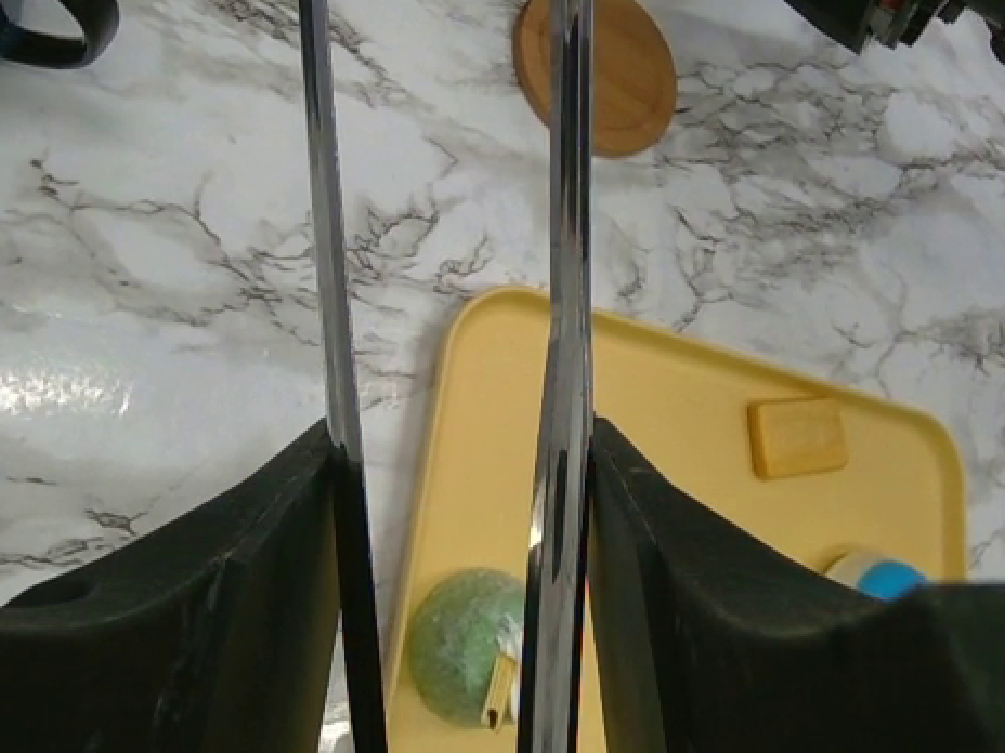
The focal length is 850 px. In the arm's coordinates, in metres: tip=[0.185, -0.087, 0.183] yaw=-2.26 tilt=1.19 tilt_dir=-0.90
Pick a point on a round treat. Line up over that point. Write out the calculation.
Round treat: at (466, 622)
Going straight down, the gripper lands at: (258, 496)
Error right in the picture ≈ 0.069 m
Error up in the picture ≈ -0.043 m
Picture right, in the arm's axes = (cos(yaw), sin(yaw)) = (cos(-2.26), sin(-2.26)) = (-0.636, -0.772)
Picture up, in the arm's axes = (-sin(yaw), cos(yaw)) = (0.772, -0.636)
Move = error right × picture right + error up × picture up = 0.069 × (-0.636, -0.772) + (-0.043) × (0.772, -0.636) = (-0.077, -0.026) m
Goal = tip + move = (0.185, -0.087) + (-0.077, -0.026) = (0.108, -0.113) m
Length of the move = √((-0.077)² + (-0.026)²) = 0.081 m
Already lined up (within 0.02 m)? 0.081 ≥ 0.02, so no
